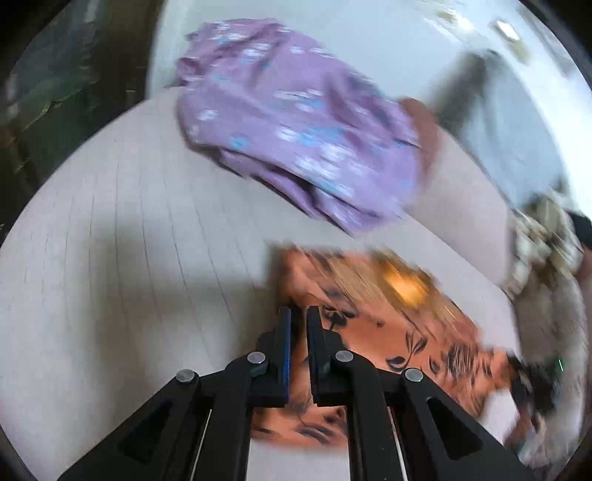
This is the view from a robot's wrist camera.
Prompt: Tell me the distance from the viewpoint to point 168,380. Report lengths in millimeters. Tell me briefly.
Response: Looking through the camera, point 168,380 is about 143 millimeters away.

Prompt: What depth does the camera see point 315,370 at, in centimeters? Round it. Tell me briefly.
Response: The distance between the lens and point 315,370 is 7 centimeters.

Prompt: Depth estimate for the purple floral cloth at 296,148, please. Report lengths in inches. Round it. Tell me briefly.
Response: The range from the camera to the purple floral cloth at 296,148 is 9 inches.

